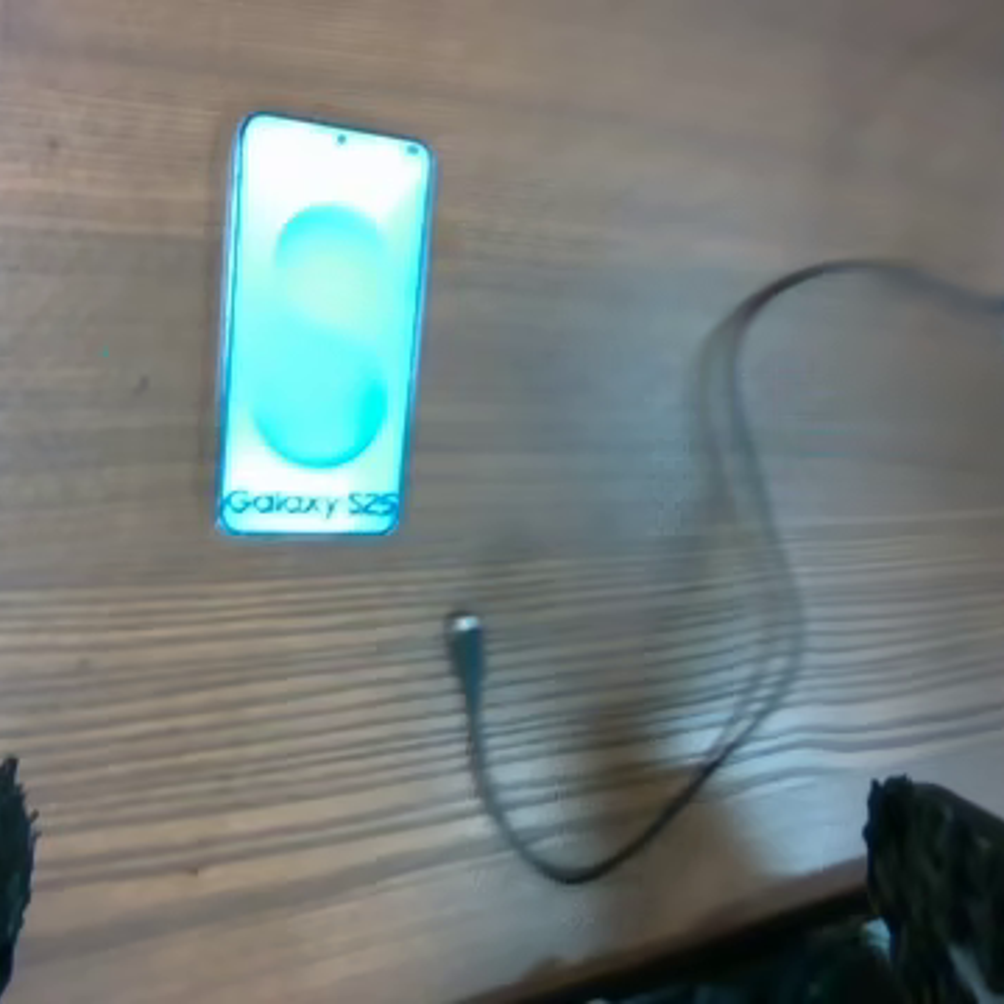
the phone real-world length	15 cm
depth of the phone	32 cm
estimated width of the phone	7 cm
